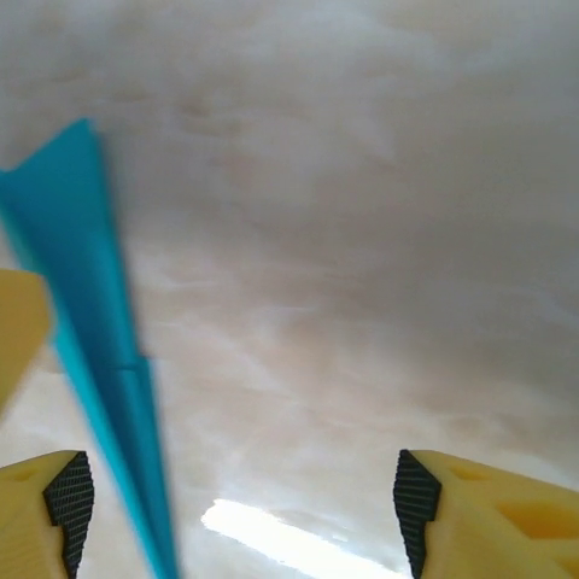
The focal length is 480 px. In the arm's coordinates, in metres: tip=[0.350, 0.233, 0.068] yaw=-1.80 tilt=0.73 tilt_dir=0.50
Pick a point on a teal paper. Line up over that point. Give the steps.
Teal paper: at (52, 204)
Where the gripper would land: (340, 422)
Offset right in the image ≈ -0.124 m
Offset up in the image ≈ 0.081 m
Image right, in the arm's axes = (cos(yaw), sin(yaw)) = (cos(-1.80), sin(-1.80)) = (-0.227, -0.974)
Image up, in the arm's axes = (-sin(yaw), cos(yaw)) = (0.974, -0.227)
Move = offset right × image right + offset up × image up = -0.124 × (-0.227, -0.974) + 0.081 × (0.974, -0.227) = (0.107, 0.102) m
Goal = tip + move = (0.350, 0.233) + (0.107, 0.102) = (0.457, 0.335) m
Distance to move = √(0.107² + 0.102²) = 0.148 m
Lined up already (within 0.02 m)? 0.148 ≥ 0.02, so no
